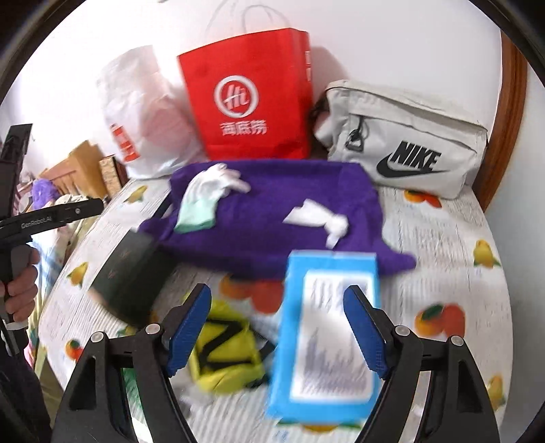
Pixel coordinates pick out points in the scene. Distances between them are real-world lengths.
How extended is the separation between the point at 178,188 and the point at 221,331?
275 mm

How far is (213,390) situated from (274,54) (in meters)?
0.43

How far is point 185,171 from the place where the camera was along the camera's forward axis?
38.7 centimetres

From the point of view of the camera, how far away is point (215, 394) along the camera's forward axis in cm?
16.6

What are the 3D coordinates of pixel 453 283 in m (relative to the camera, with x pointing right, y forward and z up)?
(0.245, 0.208, -0.071)

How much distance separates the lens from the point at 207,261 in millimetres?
256

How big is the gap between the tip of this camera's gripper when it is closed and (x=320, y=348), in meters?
0.07

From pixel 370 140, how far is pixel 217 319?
1.120 feet

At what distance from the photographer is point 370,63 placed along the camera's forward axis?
292mm

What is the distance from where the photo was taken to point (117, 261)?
8.62 inches

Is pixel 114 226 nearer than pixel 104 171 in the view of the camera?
Yes

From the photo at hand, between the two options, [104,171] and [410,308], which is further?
[104,171]

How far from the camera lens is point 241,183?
0.33 metres

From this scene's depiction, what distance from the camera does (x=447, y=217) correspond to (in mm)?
284

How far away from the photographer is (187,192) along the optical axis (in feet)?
1.14

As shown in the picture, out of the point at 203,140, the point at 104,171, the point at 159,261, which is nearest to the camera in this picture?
the point at 159,261

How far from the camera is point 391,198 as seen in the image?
1.075 feet

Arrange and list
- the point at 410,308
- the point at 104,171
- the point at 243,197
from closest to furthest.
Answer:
1. the point at 410,308
2. the point at 243,197
3. the point at 104,171

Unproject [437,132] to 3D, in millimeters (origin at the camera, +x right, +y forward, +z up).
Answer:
(272, 246, 169)

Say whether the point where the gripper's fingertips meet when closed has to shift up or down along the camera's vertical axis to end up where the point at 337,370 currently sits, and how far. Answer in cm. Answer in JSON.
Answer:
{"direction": "down", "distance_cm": 6.9}

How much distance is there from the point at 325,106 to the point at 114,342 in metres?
0.43

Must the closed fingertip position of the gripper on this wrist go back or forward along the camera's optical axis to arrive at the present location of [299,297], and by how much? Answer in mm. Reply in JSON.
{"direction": "forward", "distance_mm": 46}

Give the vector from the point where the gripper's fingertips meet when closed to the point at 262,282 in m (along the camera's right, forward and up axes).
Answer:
(-0.019, 0.124, -0.025)

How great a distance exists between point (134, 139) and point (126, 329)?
0.36 m

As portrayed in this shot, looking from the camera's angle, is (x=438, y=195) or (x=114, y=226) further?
(x=114, y=226)

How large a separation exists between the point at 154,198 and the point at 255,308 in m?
0.34

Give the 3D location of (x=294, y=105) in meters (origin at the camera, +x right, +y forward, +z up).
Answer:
(0.029, 0.305, 0.212)
